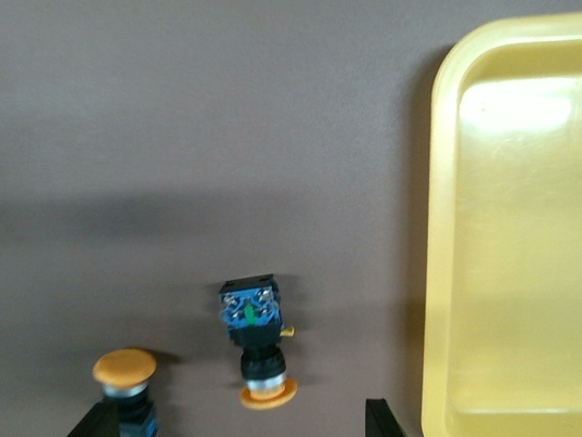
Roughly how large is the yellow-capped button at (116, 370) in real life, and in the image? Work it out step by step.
Actual span: about 4.0 cm
Endpoints: (94, 375), (156, 362)
Span in pixels = sqrt((156 - 94)^2 + (375 - 362)^2) = 63 px
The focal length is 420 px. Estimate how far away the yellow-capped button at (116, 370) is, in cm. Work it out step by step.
Depth = focal length * actual span / span in pixels = 420 * 4.0 / 63 = 26.7 cm
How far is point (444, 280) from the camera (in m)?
0.24
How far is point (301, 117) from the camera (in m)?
0.25
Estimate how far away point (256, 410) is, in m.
0.30
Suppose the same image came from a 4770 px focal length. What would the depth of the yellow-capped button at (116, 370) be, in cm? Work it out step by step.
Depth = focal length * actual span / span in pixels = 4770 * 4.0 / 63 = 302.9 cm
